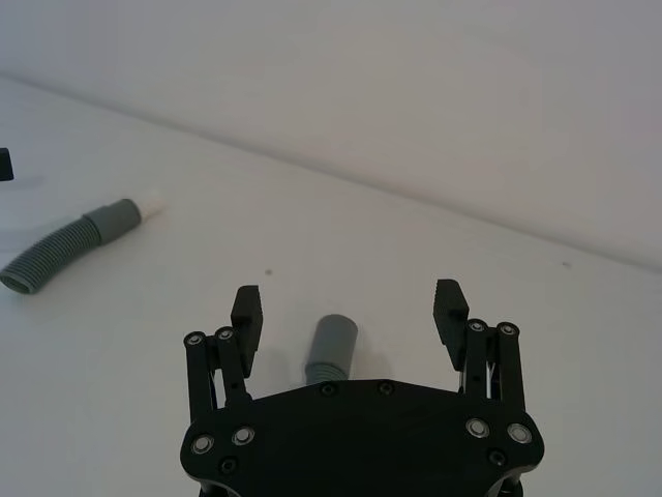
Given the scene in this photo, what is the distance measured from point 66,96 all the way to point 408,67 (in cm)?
38.7

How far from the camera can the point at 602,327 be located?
312 millimetres

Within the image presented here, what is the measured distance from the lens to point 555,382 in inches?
10.70

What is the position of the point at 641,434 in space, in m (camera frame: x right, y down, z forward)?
(0.194, 0.117, 0.253)

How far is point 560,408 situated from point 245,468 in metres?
0.239

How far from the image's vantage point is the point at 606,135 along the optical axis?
329mm

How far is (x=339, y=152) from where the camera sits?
42.0 centimetres

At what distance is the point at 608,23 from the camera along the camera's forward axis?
0.286m

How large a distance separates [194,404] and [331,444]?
49 mm

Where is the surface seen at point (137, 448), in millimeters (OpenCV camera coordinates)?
(-104, 106, 213)

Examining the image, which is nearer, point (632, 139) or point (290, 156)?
point (632, 139)

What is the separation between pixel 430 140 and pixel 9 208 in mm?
363

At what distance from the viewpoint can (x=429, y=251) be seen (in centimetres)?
35.1

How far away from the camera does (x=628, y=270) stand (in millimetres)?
364

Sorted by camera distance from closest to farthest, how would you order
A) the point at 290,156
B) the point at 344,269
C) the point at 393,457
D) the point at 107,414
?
the point at 393,457
the point at 107,414
the point at 344,269
the point at 290,156

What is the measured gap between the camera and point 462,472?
0.093 m

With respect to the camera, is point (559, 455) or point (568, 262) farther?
point (568, 262)

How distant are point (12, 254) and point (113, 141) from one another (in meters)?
0.164

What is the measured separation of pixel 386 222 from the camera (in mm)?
371

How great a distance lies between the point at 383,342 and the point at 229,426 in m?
0.185

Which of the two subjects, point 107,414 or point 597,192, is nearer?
point 107,414

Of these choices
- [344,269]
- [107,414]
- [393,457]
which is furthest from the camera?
[344,269]

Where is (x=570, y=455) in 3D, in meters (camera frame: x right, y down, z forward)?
(0.141, 0.123, 0.238)
